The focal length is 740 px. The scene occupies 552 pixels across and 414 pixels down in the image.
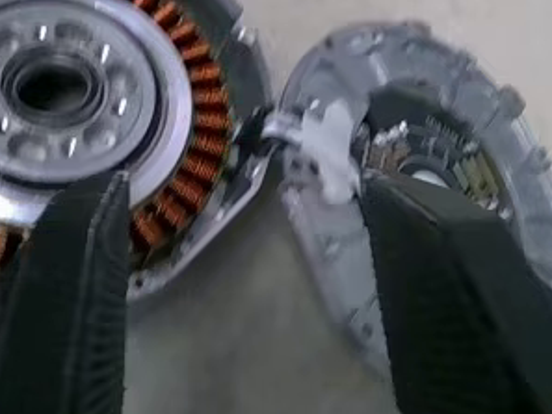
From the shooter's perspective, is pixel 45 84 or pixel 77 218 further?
pixel 45 84

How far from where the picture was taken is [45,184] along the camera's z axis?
5.25 inches

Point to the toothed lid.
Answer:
(435, 175)

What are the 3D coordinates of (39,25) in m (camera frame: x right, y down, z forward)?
(-0.049, -0.037, 0.144)

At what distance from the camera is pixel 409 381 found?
0.290ft

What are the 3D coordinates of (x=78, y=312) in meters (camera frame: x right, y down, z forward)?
(-0.018, 0.010, 0.066)

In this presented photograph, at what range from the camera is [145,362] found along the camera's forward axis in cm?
14.6

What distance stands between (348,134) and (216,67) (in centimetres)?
3.2

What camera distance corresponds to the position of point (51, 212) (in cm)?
8.1

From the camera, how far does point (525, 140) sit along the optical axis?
19.6 centimetres

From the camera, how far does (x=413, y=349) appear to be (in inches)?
3.37

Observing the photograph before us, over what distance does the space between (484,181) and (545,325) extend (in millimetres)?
123

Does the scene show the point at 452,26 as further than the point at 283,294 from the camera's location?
Yes

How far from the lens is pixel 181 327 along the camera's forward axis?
0.15 m

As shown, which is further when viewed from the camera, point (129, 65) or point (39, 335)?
point (129, 65)

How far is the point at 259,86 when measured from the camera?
158 mm

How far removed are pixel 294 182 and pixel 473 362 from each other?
0.09m

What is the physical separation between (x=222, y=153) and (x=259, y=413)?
0.170 feet
